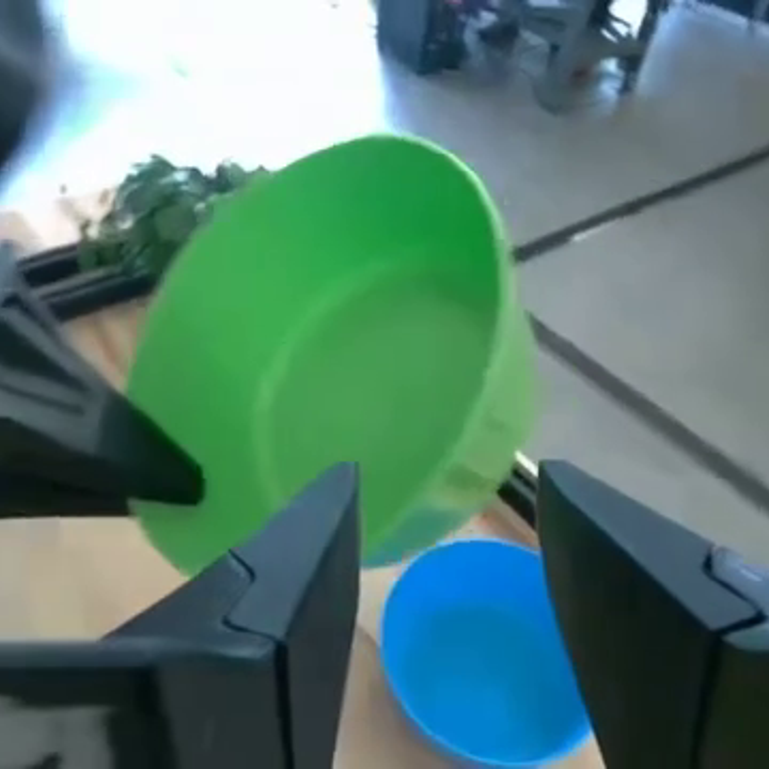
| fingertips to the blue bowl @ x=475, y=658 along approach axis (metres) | 0.215 |
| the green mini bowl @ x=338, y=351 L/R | left |
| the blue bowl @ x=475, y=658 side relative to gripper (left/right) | right |
